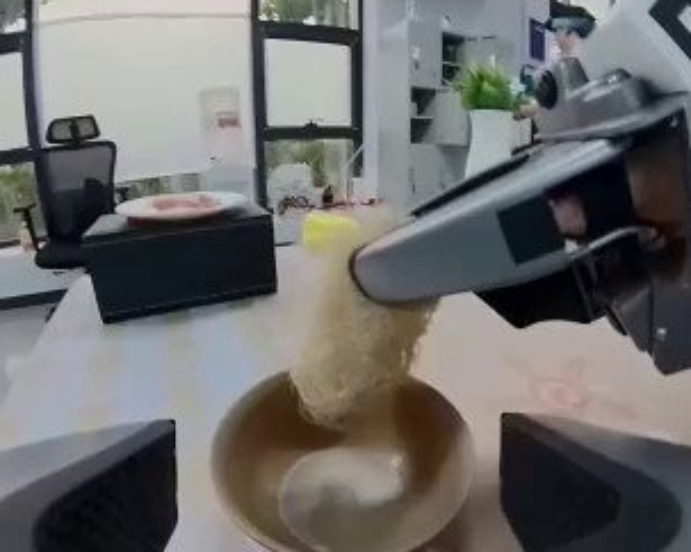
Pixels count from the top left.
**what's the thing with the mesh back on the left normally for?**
It's an office chair, used for sitting at a desk.

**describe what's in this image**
A robot gripper holds a tan, fibrous-looking item over a brown bowl on a table, with an office area and windows behind.

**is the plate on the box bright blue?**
No, it's white.

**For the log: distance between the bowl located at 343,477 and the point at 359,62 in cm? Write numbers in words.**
three hundred thirty-four centimetres

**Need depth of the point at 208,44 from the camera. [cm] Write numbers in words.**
two hundred twenty-three centimetres

